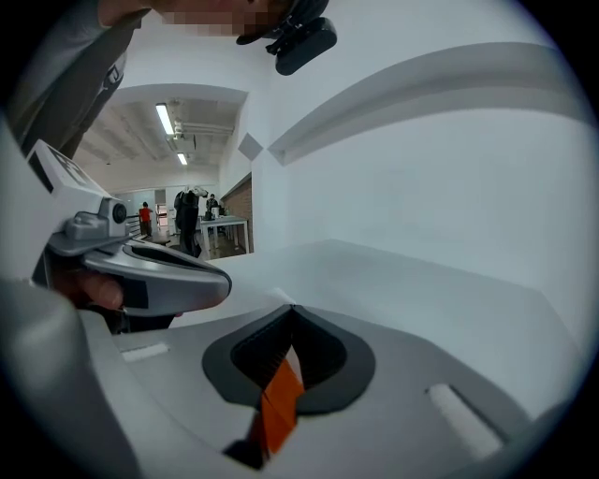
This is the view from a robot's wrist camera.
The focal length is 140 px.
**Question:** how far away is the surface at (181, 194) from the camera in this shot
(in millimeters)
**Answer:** 1358mm

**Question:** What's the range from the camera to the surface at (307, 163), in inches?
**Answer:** 37.4in

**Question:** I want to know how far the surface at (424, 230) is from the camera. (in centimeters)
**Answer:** 43.0cm

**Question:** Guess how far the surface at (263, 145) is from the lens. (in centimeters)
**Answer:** 111.3cm

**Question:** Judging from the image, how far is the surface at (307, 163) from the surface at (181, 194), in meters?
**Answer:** 1.499m

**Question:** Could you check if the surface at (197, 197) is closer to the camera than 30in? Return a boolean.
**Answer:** False

